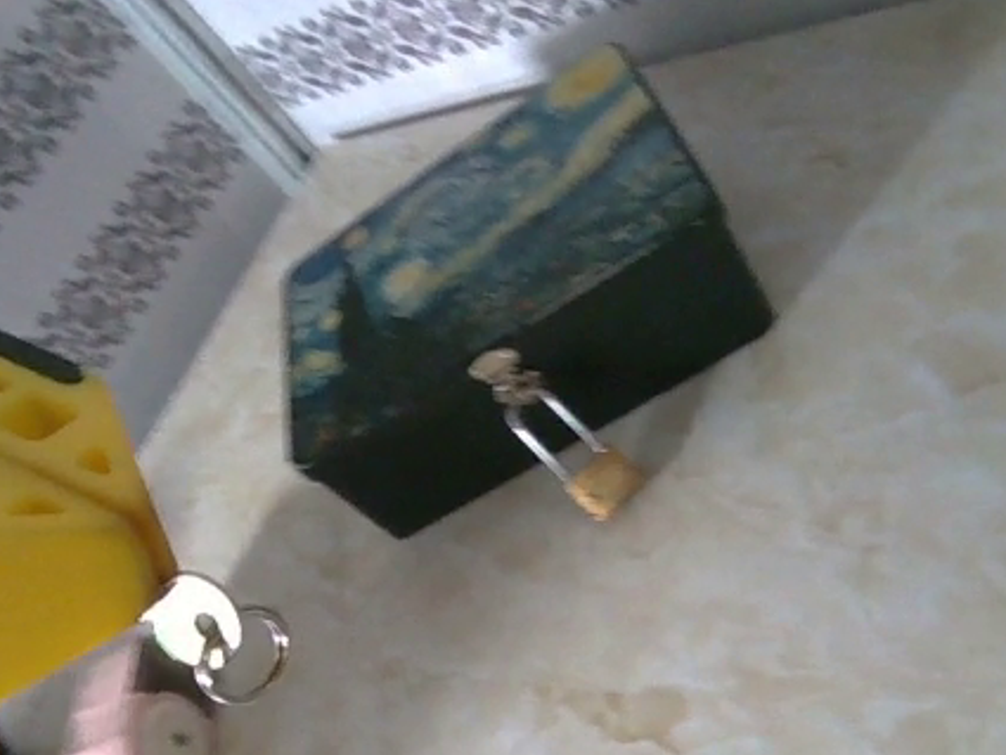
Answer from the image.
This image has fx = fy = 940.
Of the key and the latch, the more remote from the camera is the latch.
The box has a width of 23.6 cm.
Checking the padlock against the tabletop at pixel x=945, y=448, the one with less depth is the tabletop.
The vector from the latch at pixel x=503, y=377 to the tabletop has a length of 19.2 cm.
